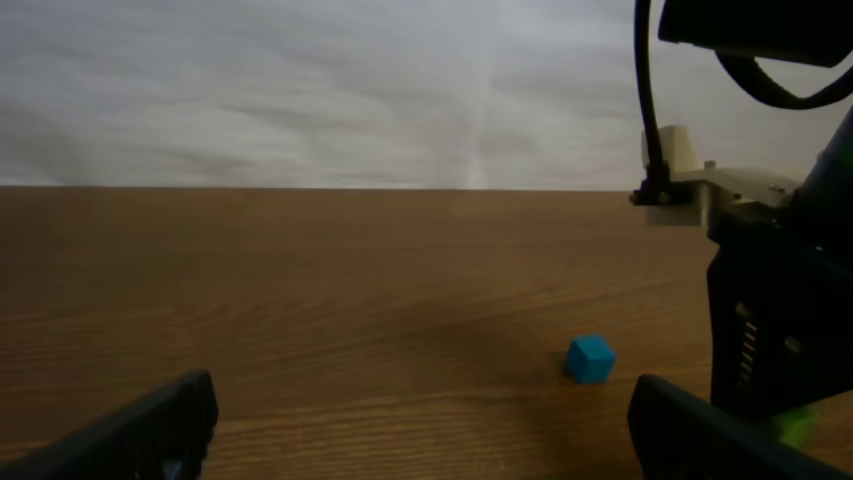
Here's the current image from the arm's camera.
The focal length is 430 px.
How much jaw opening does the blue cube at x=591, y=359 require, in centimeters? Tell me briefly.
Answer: The breadth of the blue cube at x=591, y=359 is about 4 cm.
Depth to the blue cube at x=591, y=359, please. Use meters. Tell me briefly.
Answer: The distance from the camera to the blue cube at x=591, y=359 is 0.34 m.
